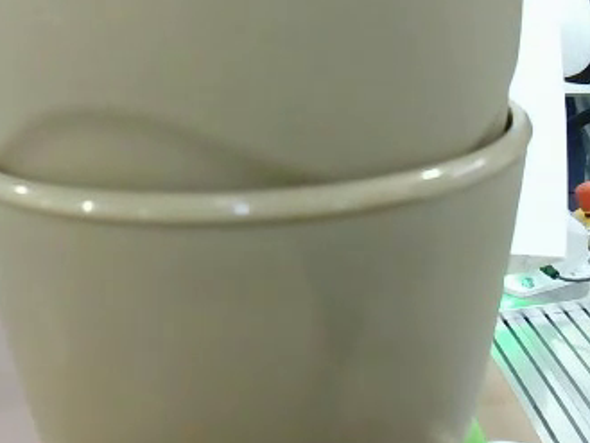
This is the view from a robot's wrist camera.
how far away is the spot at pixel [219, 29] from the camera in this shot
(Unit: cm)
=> 5.4 cm.
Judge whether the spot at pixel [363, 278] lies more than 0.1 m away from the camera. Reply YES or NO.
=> NO
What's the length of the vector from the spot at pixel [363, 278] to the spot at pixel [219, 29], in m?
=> About 0.028 m, straight-line.
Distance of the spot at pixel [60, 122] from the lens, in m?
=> Estimated at 0.059 m.
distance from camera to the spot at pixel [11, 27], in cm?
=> Looks like 5.6 cm.
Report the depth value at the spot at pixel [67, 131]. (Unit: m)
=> Close to 0.060 m.
